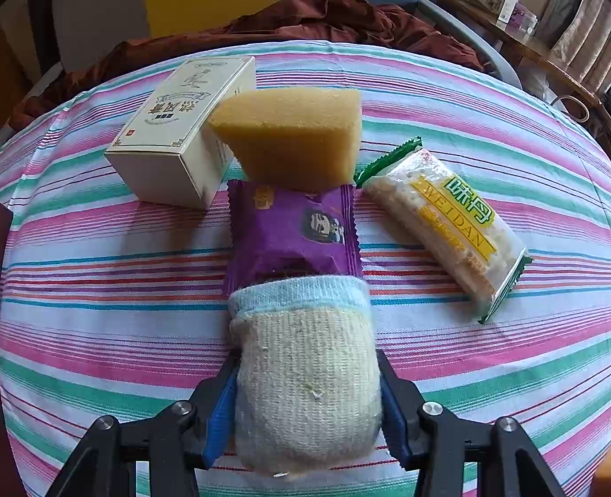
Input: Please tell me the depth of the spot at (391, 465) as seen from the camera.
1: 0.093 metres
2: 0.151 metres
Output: 1
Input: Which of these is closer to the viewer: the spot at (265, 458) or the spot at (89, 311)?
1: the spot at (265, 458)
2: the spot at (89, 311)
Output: 1
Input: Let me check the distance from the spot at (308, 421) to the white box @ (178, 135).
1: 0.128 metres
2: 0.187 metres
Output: 1
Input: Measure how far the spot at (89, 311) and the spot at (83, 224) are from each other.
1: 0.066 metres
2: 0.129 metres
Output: 1
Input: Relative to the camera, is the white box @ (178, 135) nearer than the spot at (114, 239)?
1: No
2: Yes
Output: 2
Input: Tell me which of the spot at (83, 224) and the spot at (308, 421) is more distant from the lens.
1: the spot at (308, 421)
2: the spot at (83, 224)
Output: 2
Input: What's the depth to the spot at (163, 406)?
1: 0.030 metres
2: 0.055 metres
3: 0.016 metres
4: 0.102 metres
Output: 4
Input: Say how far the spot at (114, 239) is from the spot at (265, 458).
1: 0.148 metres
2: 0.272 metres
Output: 1
